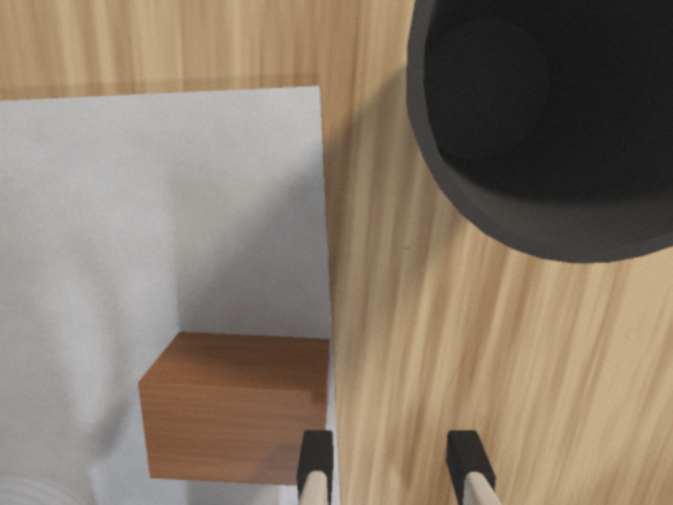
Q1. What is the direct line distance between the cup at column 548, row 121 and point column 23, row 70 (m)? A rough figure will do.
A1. ~0.19 meters

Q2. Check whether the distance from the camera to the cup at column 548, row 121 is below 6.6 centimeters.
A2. Nope

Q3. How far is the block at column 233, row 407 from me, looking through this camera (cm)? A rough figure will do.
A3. ~14 centimeters

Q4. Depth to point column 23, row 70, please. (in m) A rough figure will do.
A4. ~0.15 meters

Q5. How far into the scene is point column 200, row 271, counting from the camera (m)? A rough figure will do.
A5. ~0.17 meters

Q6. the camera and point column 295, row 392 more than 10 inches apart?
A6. Nope

